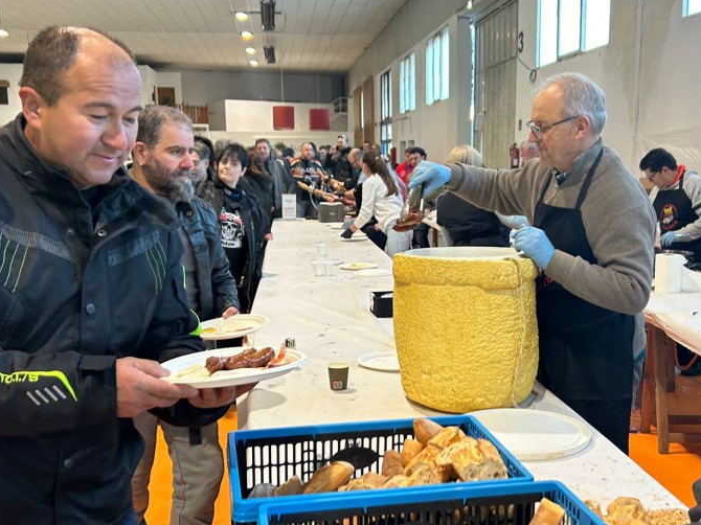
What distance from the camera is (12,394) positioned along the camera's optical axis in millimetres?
1204

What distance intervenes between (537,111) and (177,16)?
16.4 m

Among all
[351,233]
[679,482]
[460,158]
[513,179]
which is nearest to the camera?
[513,179]

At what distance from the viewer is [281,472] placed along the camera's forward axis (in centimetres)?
143

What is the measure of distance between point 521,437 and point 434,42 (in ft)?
40.3

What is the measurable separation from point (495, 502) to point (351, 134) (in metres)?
25.8

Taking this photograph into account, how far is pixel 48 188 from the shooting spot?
1412 mm

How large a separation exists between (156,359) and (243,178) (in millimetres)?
4168

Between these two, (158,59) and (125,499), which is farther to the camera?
(158,59)

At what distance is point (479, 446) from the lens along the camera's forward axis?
47.5 inches

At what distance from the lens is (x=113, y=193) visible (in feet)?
4.94

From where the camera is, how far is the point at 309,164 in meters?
13.1

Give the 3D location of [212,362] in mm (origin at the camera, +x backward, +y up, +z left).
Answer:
(-1471, -194, 264)

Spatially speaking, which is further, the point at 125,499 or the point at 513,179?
the point at 513,179

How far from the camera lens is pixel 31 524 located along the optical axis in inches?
53.5

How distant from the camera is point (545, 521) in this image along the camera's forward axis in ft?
3.30

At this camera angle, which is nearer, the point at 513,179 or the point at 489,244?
the point at 513,179

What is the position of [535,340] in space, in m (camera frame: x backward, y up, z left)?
(-1.92, -0.20, -0.48)

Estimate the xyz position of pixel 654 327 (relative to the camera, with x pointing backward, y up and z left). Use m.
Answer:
(-3.88, -0.35, -1.61)

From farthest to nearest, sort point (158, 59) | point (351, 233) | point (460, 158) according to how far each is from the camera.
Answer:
1. point (158, 59)
2. point (351, 233)
3. point (460, 158)

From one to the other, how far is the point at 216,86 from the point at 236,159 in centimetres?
2252

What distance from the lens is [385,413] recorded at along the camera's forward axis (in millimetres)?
1924

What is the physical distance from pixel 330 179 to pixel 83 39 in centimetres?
1187
